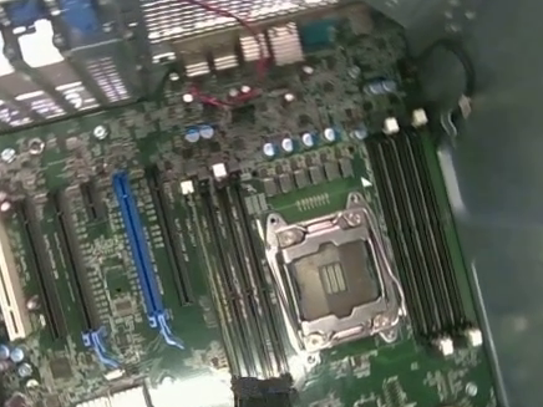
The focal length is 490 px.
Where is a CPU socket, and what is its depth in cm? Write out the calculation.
Location: (340, 290)
Opposite edges: (320, 218), (351, 340)
Size in the image = √((351 - 320)² + (340 - 218)²) = 126 px
True size ≈ 8.3 cm
Distance = focal length × true size / size in the image = 490 × 8.3 / 126 = 32.3 cm
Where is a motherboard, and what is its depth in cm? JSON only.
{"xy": [243, 222], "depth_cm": 31.8}
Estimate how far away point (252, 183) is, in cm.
32.4
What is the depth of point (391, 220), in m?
0.330
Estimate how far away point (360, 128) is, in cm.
33.1
